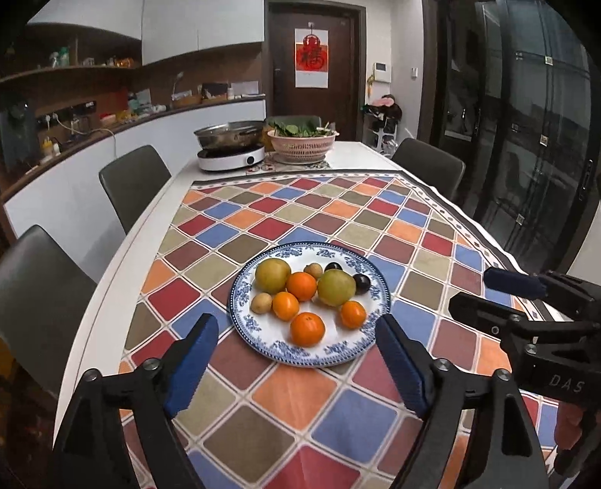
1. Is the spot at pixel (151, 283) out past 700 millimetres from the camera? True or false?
False
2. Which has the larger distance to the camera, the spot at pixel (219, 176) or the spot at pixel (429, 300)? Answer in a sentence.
From the camera's viewpoint, the farther of the spot at pixel (219, 176) and the spot at pixel (429, 300) is the spot at pixel (219, 176).
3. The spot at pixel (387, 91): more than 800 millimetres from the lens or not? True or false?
True
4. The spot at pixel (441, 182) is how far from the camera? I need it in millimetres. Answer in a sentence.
From the lens, the spot at pixel (441, 182) is about 687 millimetres away.
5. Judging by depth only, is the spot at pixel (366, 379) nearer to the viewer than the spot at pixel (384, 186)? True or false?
True
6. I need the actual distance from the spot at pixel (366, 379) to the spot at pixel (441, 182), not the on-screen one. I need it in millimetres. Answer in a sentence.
The distance from the spot at pixel (366, 379) to the spot at pixel (441, 182) is 719 millimetres.
